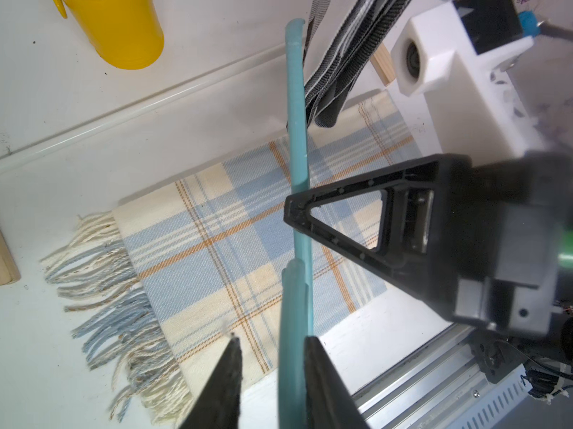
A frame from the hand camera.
I want to know how far the fringe at (110,297) is from the camera. Give it in inches. Round it. 11 inches
Checking: how far is the spot at pixel (36,155) from my camera right now, in inches? Round it. 11 inches
How far does the camera sit from the spot at pixel (338,343), in inches? Round it. 13 inches
How do the spot at pixel (240,94) and the spot at pixel (260,328) compare, which is closer to the camera? the spot at pixel (260,328)
How far into the scene is the spot at pixel (171,309), counting from the camera, in inches? Round it. 11 inches
please estimate depth for the spot at pixel (27,202)
Give it in inches. Round it. 11 inches
depth of the spot at pixel (314,95)
Give it in inches. Round it. 8 inches
